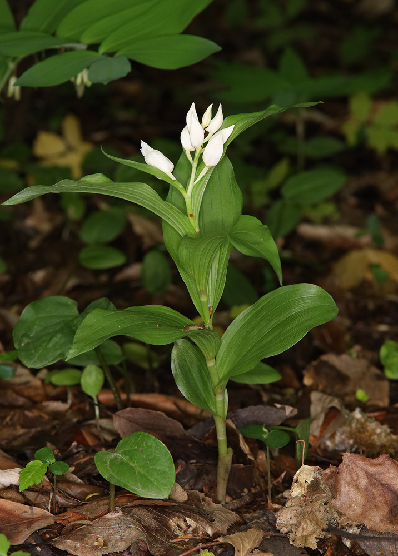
### Please report the distance between the lens and the small green sprout @ <41, 470>. Tell me briefly.
40.3cm.

### Estimate the distance between the camera and the dead leaf fragment @ <307, 509>. Tell me briefly.
40.7cm from the camera.

### how far away is the dry brown leaf @ <347, 378> from the camera in this shot
Tell me briefly.
Roughly 54.6cm from the viewpoint.

### What's the depth to the flower cluster @ <195, 142>? Tell me briefly.
Approximately 38.0cm.

### When you look at this photo, can you tell me which of the two, the surface at <285, 363> or the small seedling @ <279, 440>, is positioned farther away from the camera that took it? Answer in a sentence.
I'd go with the surface at <285, 363>.

